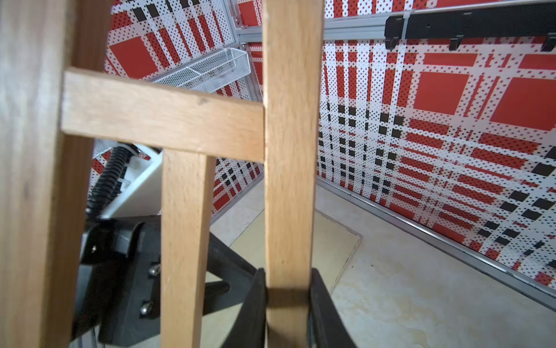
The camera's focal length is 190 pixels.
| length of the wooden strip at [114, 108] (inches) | 2.6 |
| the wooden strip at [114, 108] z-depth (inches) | 2.6 |
